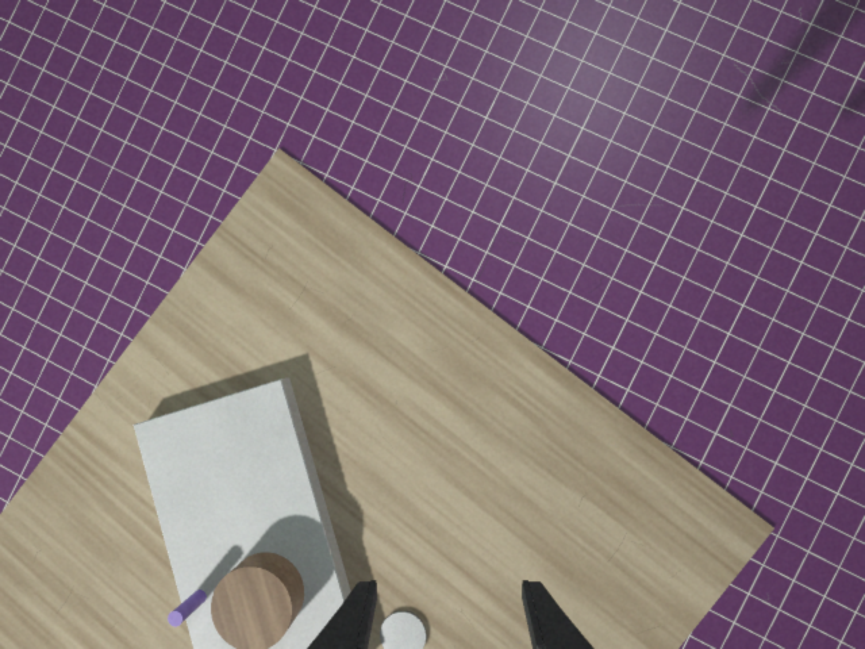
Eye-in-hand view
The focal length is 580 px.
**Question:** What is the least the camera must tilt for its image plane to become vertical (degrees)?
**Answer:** 85 degrees.

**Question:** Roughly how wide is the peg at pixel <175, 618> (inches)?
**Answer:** 0.2 inches.

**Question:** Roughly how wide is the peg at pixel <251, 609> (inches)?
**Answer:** 1.3 inches.

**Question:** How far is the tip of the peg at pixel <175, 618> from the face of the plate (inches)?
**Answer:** 0.8 inches.

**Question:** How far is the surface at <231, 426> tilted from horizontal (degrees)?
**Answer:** 0 degrees.

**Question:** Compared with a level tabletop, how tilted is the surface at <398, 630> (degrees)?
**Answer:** 0 degrees.

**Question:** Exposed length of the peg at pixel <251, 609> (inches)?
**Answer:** 0.6 inches.

